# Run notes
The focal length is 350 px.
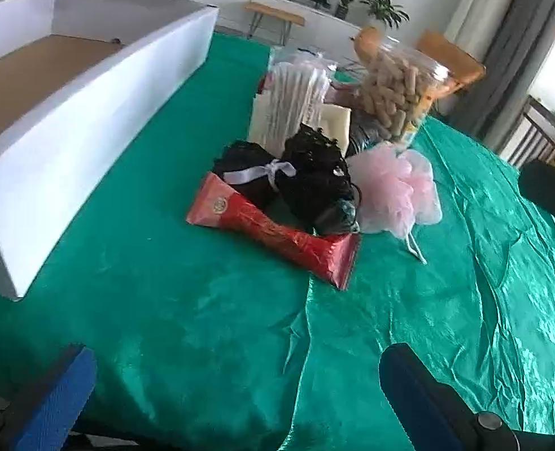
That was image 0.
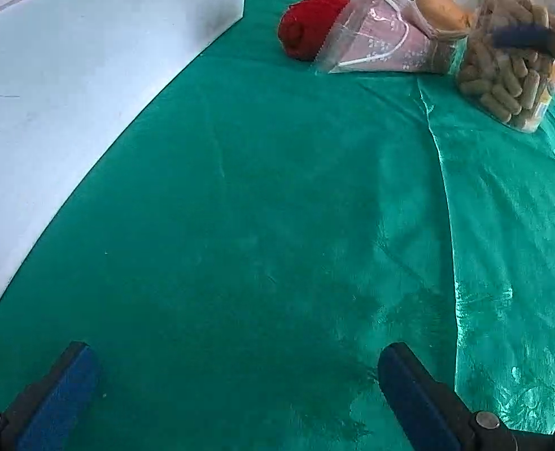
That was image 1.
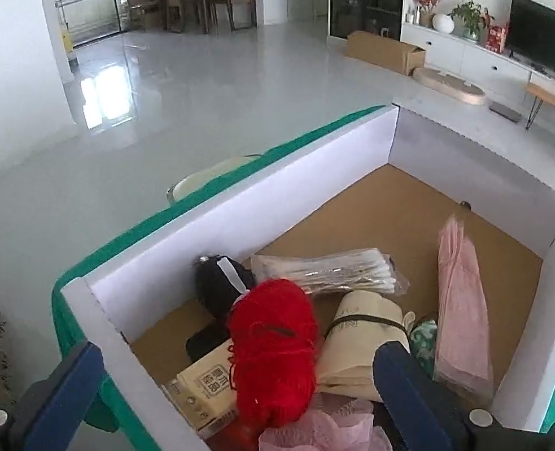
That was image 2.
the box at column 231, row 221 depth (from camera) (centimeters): 33.1
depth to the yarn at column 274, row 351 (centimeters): 22.5
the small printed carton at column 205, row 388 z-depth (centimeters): 24.5
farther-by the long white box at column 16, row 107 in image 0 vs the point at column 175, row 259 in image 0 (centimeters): 6.8
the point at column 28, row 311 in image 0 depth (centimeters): 16.4
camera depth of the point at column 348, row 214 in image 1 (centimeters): 16.2
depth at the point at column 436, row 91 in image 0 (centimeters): 43.7
